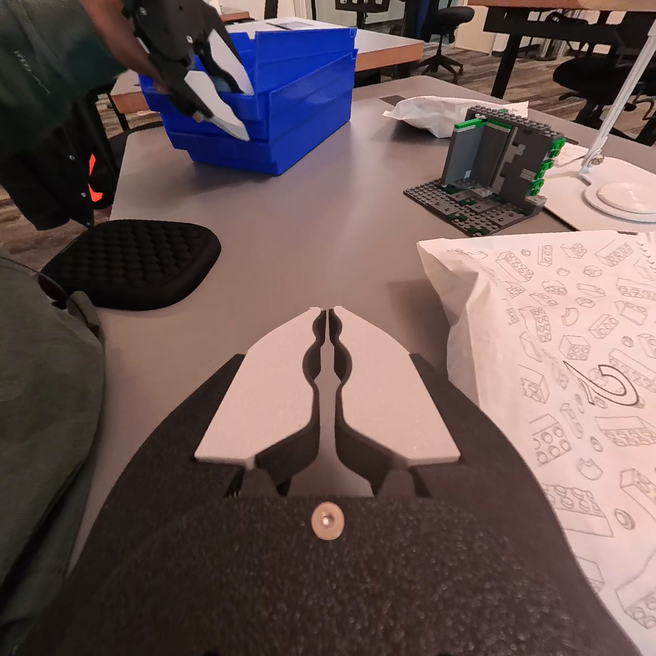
1. Of the table near (301, 230) and point (20, 260), which sits deeper in the scene?
(a) the table near (301, 230) (b) point (20, 260)
(b) point (20, 260)
2. Range to point (466, 232)?
(a) 17.0 cm (b) 30.2 cm
(b) 30.2 cm
3. How much more remote from the camera is the part-built lego model near (497, 170) than point (72, 409)?
(a) 21.4 cm (b) 15.1 cm
(b) 15.1 cm
4. If I'm looking through this camera, how far away is point (609, 635)?
(a) 12.5 cm (b) 2.3 cm (c) 4.1 cm (d) 7.1 cm
(c) 4.1 cm
